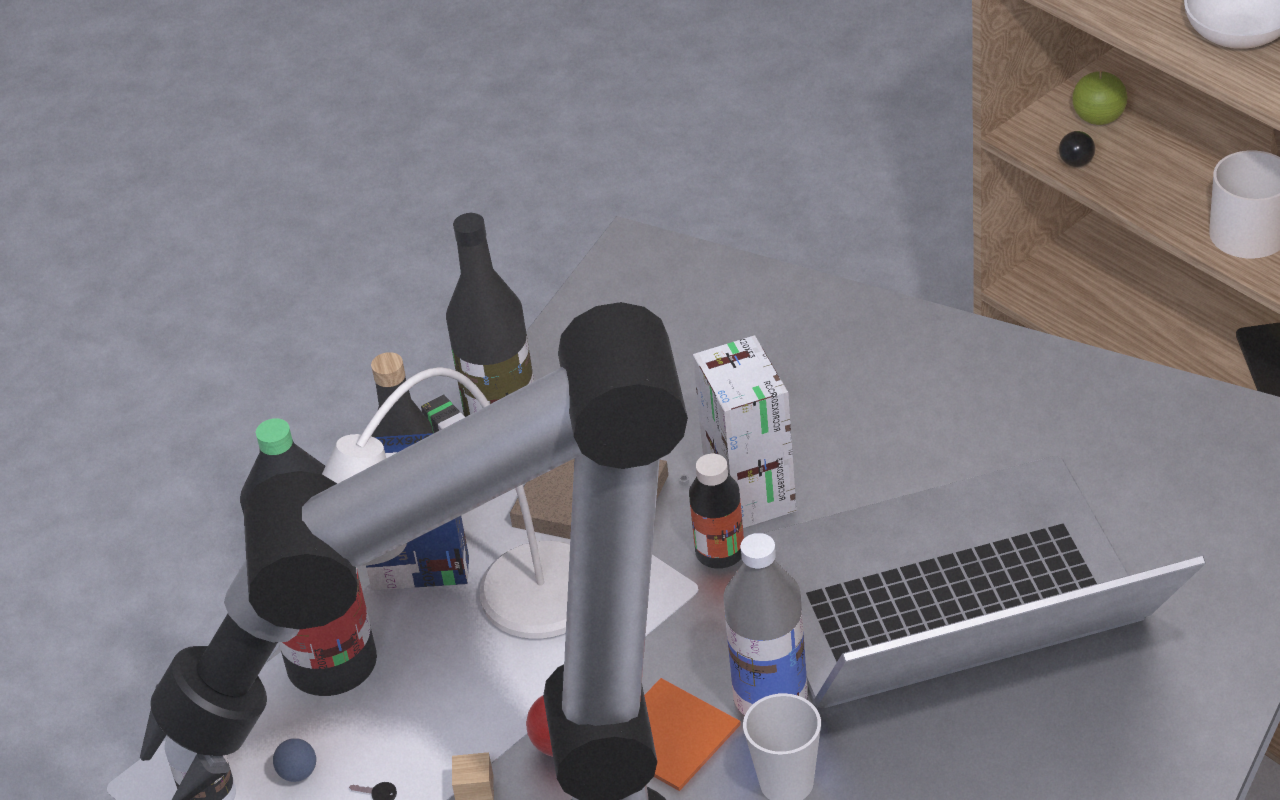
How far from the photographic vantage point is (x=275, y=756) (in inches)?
97.53

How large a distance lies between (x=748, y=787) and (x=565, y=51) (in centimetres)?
246.8

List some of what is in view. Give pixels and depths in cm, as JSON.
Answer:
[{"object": "bottle", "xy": [764, 627], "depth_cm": 238.8}, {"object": "laptop", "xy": [957, 578], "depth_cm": 258.8}]

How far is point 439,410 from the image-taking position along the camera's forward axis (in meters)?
2.714

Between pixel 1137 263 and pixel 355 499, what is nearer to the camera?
pixel 355 499

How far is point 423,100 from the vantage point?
15.233 feet

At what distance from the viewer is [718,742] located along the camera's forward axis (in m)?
2.479

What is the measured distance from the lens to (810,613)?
257.4 cm

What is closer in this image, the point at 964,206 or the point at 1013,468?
the point at 1013,468

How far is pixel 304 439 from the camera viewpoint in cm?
406.1

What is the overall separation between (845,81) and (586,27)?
0.490 m

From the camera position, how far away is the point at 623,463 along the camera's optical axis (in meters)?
2.012

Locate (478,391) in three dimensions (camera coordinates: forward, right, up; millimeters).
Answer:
(2401, -143, 8)

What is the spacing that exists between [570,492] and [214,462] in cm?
145.5

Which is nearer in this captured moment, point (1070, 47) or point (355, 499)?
point (355, 499)

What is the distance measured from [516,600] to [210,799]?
0.353m

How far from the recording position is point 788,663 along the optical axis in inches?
95.70

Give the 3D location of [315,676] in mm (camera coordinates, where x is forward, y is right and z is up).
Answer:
(2548, -306, -260)
